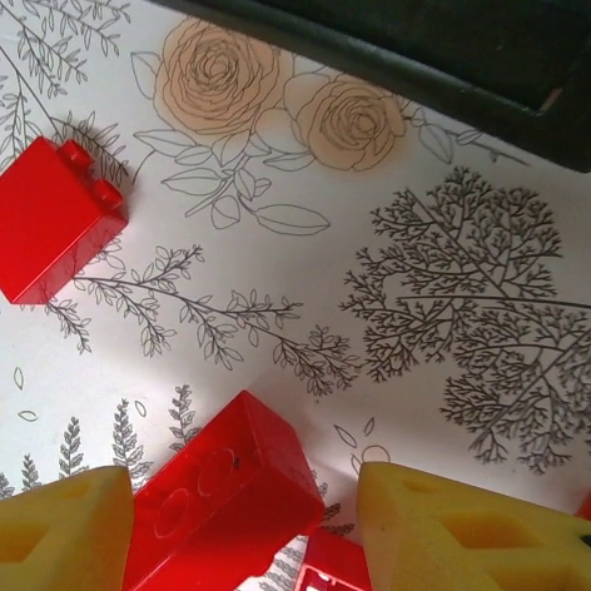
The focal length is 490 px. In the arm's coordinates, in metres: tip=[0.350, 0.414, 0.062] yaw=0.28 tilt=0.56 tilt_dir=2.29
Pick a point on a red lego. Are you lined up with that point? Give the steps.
Red lego: at (44, 218)
Going straight down, the gripper lands at: (253, 475)
Error right in the image ≈ -0.063 m
Error up in the image ≈ 0.062 m
Image right, in the arm's axes = (cos(yaw), sin(yaw)) = (cos(0.28), sin(0.28)) = (0.961, 0.276)
Image up, in the arm's axes = (-sin(yaw), cos(yaw)) = (-0.276, 0.961)
Move = error right × image right + error up × image up = -0.063 × (0.961, 0.276) + 0.062 × (-0.276, 0.961) = (-0.078, 0.042) m
Target = tip + move = (0.350, 0.414) + (-0.078, 0.042) = (0.272, 0.456) m
Distance to move = √((-0.078)² + 0.042²) = 0.089 m
Lined up (within 0.02 m)? 0.089 ≥ 0.02, so no
